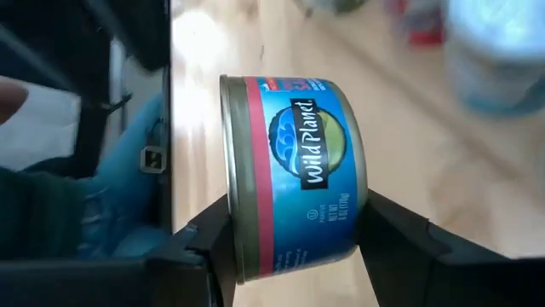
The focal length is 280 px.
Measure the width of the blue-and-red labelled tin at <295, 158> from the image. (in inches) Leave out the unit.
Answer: 1.7
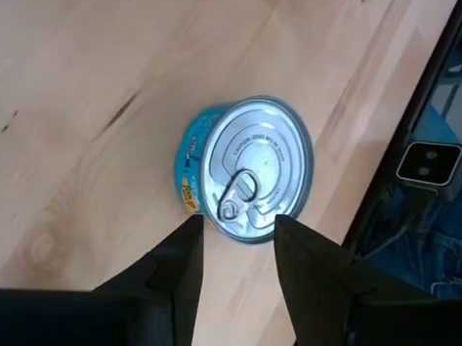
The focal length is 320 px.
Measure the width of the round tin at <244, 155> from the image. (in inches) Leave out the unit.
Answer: 3.4
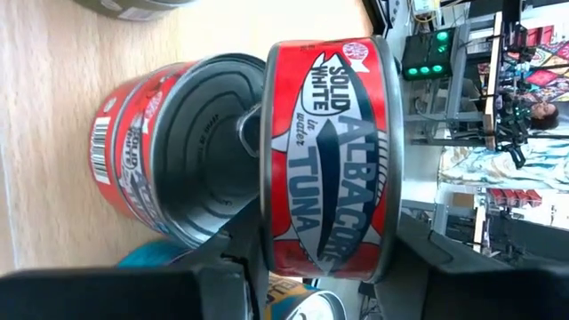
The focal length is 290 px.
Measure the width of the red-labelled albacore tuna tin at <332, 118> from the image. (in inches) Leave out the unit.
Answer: 1.4
